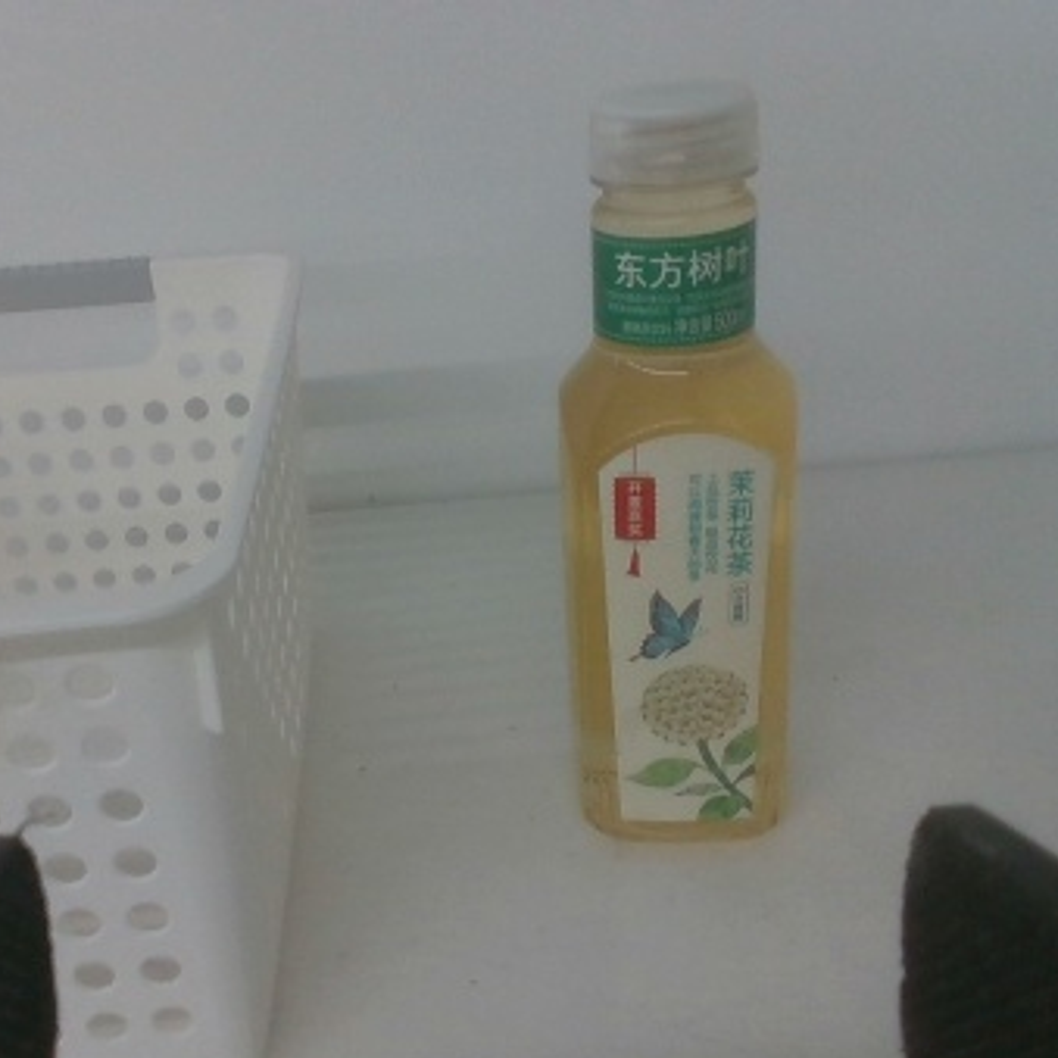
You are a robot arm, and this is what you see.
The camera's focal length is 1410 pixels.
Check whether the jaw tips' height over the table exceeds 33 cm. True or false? false
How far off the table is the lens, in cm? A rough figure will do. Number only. 26
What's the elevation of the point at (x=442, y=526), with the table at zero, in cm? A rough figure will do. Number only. 0
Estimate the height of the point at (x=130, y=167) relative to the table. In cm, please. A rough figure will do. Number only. 16
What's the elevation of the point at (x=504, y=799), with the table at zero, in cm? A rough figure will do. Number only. 0
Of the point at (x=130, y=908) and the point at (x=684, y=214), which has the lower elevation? point at (x=130, y=908)
